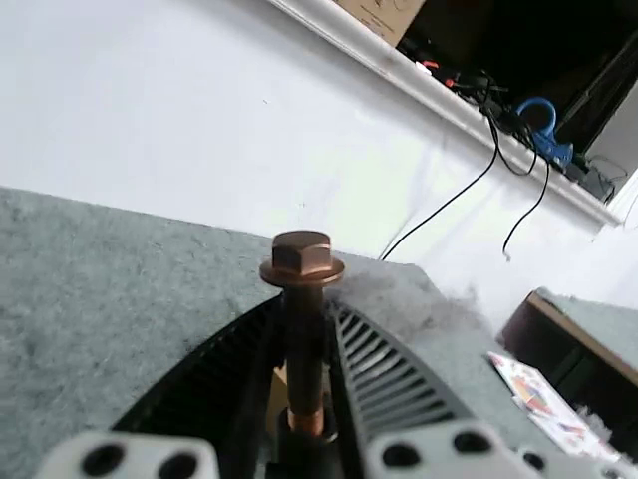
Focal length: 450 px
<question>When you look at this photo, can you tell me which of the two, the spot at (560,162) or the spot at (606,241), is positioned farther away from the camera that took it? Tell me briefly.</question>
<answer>The spot at (606,241) is more distant.</answer>
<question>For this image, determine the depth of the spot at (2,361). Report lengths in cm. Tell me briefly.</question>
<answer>Looks like 23.2 cm.</answer>
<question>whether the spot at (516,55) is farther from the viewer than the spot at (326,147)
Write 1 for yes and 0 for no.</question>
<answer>1</answer>
